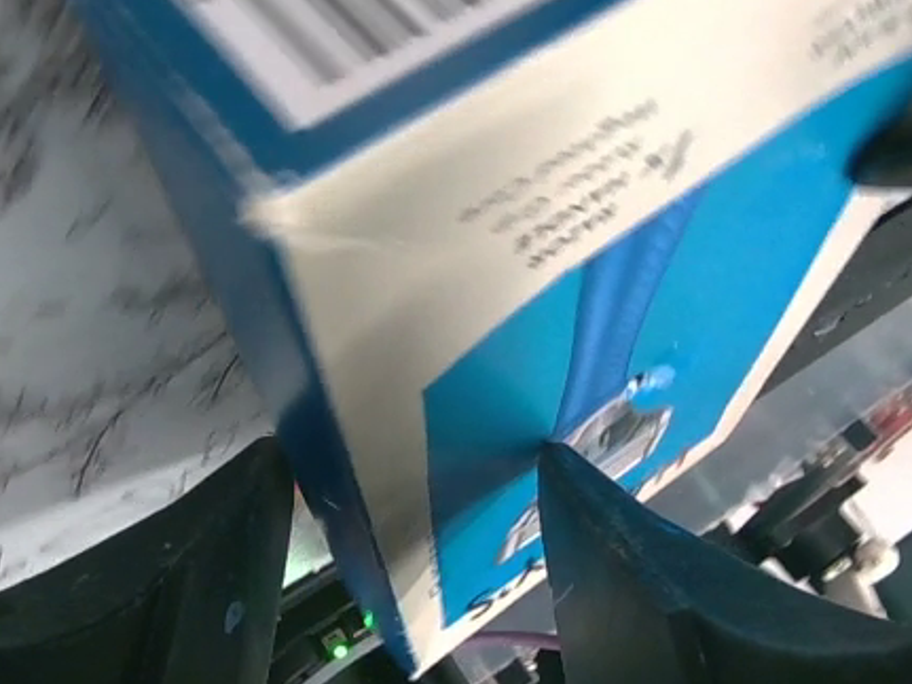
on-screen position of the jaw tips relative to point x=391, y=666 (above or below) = above
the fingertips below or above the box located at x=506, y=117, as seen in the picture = below
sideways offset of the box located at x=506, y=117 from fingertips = right: 0.8 centimeters
